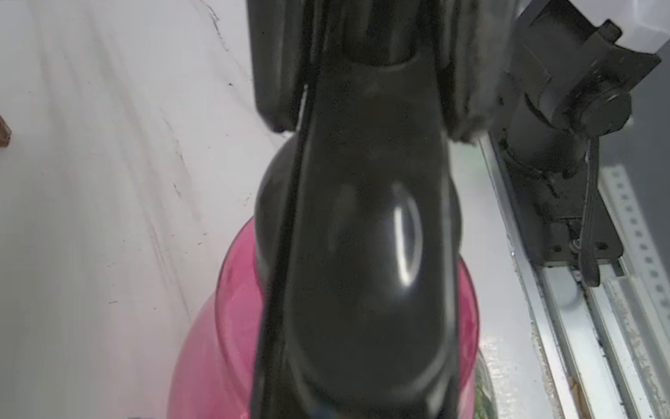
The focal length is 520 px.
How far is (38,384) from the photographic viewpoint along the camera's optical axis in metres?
0.345

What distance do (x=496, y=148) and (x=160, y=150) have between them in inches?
11.50

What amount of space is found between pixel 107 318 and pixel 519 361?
0.959 ft

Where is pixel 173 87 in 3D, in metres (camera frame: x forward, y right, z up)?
(0.472, -0.156, 0.111)

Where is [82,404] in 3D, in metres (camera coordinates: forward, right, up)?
(0.343, -0.171, -0.122)

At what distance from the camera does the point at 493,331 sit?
1.310ft

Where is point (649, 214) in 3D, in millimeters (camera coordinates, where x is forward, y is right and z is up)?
(459, 248, 0)

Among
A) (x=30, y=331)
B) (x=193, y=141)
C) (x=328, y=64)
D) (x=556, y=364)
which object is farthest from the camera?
(x=193, y=141)

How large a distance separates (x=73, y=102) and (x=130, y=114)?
0.193 feet

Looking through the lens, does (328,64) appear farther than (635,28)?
No

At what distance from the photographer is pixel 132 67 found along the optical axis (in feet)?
1.571

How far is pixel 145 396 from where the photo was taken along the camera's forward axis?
0.351 metres

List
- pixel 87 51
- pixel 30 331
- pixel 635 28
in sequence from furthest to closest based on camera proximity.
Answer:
pixel 87 51 > pixel 30 331 > pixel 635 28

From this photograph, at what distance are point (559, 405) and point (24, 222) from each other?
16.25 inches

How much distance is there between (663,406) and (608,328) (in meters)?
0.051

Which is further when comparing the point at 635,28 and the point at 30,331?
the point at 30,331

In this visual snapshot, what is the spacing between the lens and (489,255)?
426 mm

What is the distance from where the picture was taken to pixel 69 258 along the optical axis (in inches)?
15.24

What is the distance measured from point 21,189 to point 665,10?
0.481 meters

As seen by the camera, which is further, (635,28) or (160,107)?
(160,107)

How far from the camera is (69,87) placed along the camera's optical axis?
1.516 ft

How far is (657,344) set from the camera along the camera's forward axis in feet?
1.340

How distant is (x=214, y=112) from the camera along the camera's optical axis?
0.462 m
